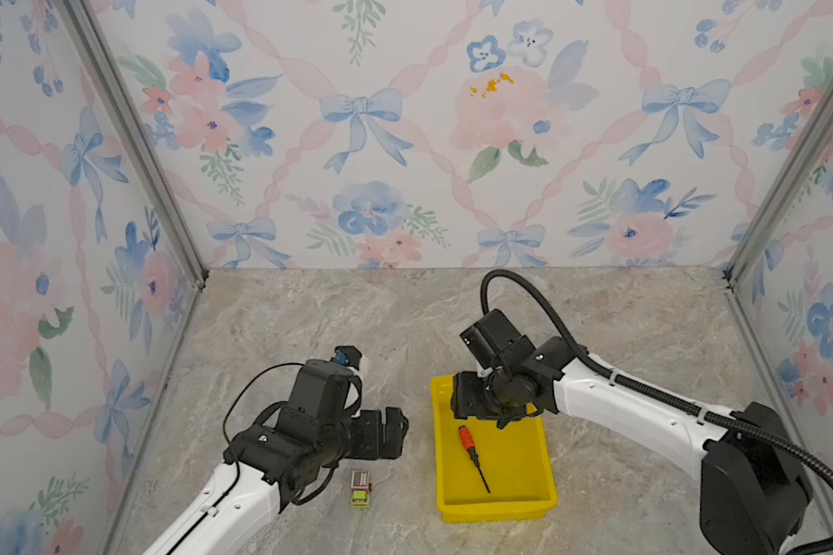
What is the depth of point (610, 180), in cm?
108.9
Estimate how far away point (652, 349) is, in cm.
110.0
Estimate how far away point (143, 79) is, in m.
0.92
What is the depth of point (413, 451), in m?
0.96
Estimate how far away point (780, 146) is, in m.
1.02
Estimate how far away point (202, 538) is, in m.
0.48
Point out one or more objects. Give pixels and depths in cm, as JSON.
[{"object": "small green grey toy", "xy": [361, 483], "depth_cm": 88.9}]
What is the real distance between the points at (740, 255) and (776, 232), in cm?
9.0
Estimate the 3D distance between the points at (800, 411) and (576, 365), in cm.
69.2
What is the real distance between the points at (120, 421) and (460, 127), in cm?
79.0
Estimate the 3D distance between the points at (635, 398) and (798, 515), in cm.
17.9
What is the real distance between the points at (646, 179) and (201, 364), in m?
0.93
